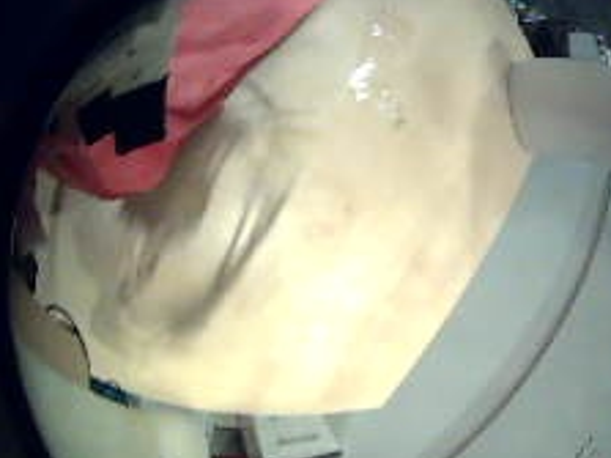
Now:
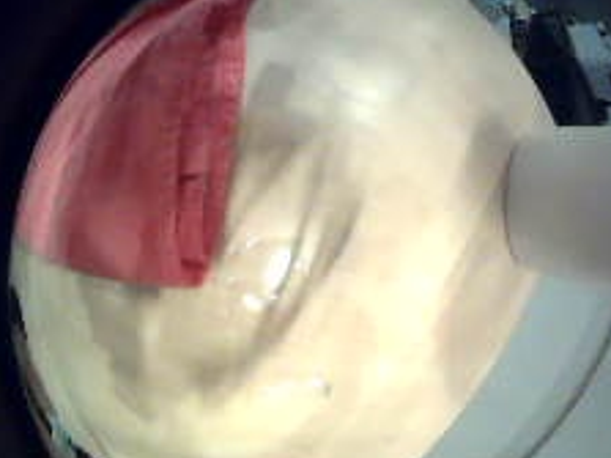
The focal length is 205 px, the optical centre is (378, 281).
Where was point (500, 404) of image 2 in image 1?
[480, 338]
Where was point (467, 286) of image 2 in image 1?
[486, 119]
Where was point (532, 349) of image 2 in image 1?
[510, 284]
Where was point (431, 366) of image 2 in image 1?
[463, 172]
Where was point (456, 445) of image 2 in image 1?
[435, 385]
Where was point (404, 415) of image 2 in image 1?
[437, 226]
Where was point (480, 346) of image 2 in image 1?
[492, 192]
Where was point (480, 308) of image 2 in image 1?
[494, 148]
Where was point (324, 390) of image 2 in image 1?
[395, 125]
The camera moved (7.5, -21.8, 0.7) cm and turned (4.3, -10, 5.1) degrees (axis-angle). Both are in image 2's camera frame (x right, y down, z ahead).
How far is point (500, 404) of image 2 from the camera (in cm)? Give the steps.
Match in image 1: (480, 338)
Lens distortion: too large to triangulate
Depth by eye ≈ 59.0 cm
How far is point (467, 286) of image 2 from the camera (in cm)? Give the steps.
Match in image 1: (486, 119)
Lens distortion: too large to triangulate
Depth by eye ≈ 18.8 cm
